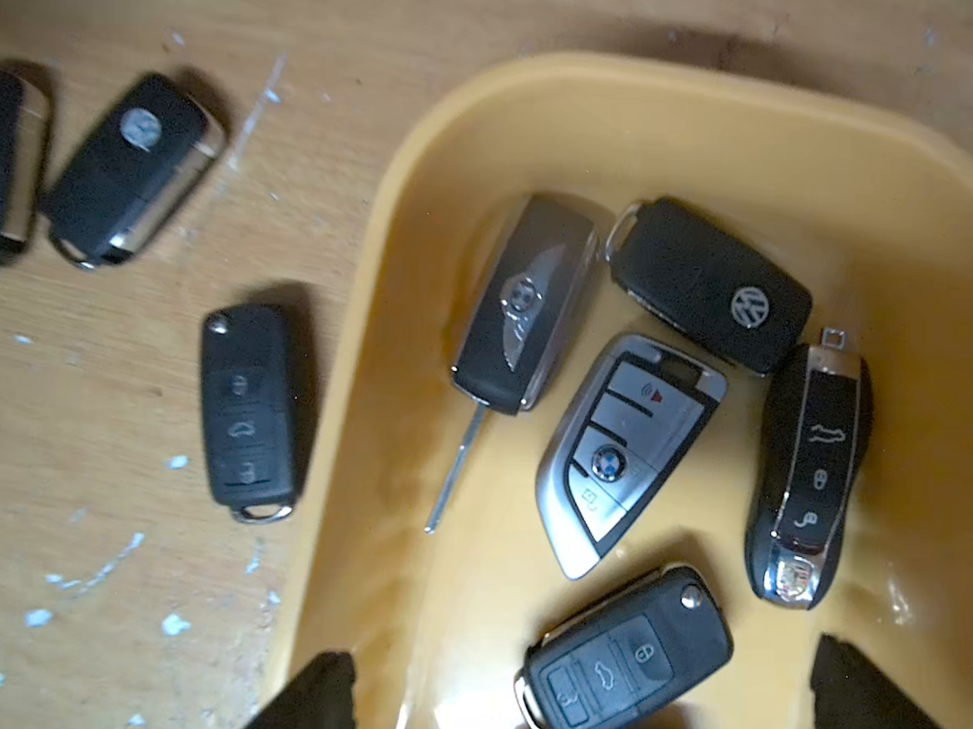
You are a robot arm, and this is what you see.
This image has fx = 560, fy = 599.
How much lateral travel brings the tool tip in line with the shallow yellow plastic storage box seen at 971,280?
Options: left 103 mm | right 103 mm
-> right 103 mm
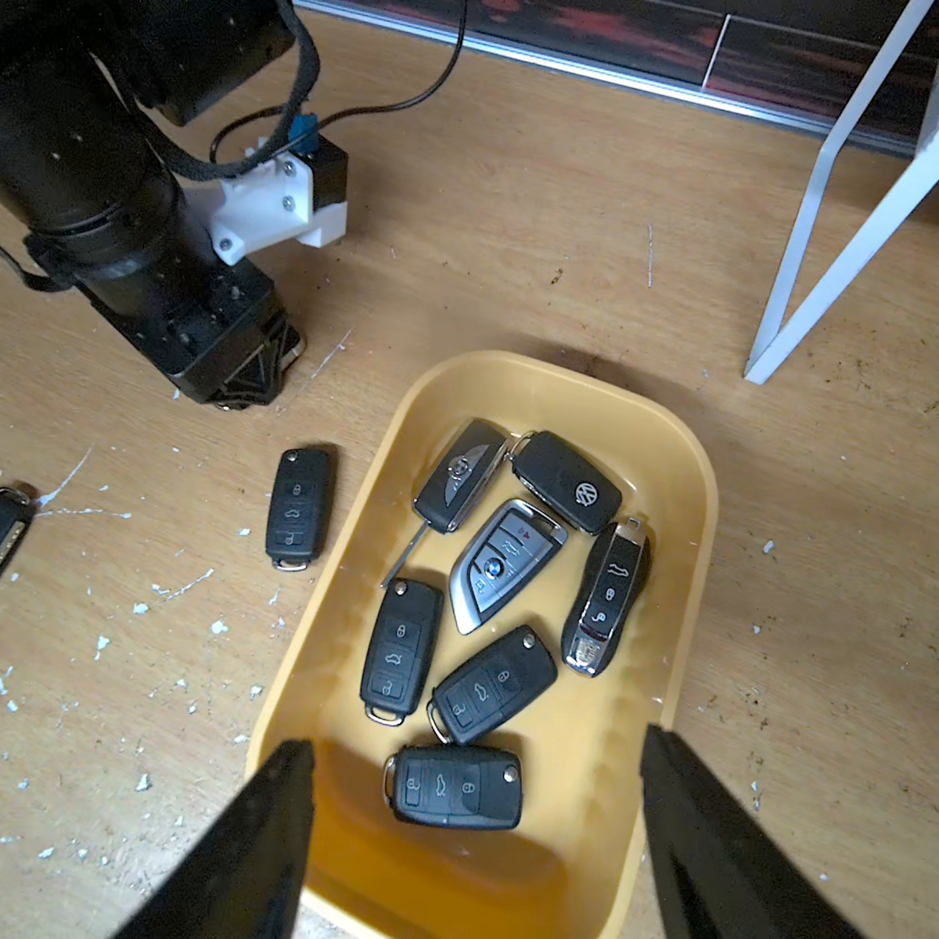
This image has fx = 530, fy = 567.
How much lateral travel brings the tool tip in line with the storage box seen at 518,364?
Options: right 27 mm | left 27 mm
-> right 27 mm
